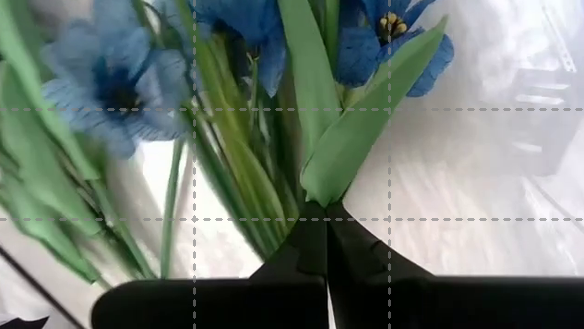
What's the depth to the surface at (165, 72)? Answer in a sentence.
It's about 0.080 m away.
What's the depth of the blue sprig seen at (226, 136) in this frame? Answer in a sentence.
It's about 0.112 m away.
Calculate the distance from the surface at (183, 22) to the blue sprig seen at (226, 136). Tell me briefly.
0.040 m or so.
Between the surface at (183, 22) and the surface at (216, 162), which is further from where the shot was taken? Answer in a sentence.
The surface at (216, 162) lies farther out.
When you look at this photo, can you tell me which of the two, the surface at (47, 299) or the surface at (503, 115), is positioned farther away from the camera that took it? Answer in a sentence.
It's the surface at (47, 299).
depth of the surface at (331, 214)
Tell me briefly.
About 0.091 m.
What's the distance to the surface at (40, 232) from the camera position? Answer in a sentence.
It's roughly 0.194 m from the lens.
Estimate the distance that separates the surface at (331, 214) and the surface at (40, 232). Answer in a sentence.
It comes to 0.207 m.
